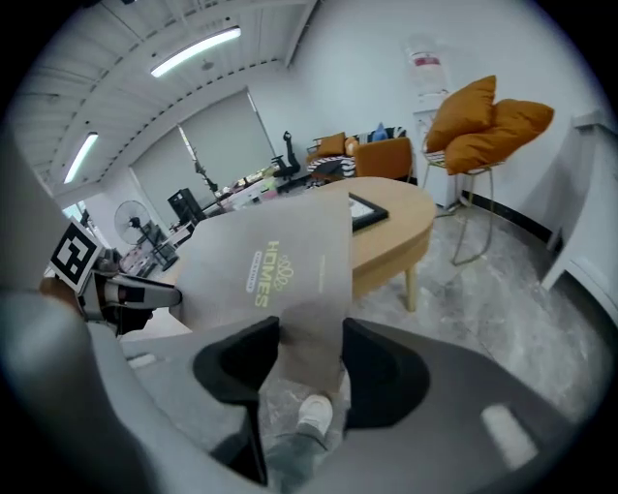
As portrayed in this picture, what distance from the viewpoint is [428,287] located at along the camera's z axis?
1.728 feet

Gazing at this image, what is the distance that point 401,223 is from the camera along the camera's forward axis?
0.256 m

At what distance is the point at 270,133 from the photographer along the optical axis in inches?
110.02

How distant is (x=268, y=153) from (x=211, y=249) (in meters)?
3.838

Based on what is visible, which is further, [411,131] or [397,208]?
[411,131]

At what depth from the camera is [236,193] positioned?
10.489 ft

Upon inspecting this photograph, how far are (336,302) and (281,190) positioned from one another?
135.65 inches

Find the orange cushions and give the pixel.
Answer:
(487,125)

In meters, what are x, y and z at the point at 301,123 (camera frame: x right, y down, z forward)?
(-0.171, -2.801, 2.774)

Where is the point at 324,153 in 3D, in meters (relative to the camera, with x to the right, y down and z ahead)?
(0.278, -1.654, 2.347)

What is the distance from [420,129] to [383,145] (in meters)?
0.376

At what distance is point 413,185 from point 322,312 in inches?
18.18

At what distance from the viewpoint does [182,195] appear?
7.788 feet

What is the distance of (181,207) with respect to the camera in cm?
248.6

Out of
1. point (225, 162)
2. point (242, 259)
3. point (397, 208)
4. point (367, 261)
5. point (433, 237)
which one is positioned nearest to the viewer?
point (242, 259)

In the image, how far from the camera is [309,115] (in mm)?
2681

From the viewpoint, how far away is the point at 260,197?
288.3 centimetres

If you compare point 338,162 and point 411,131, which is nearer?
point 411,131
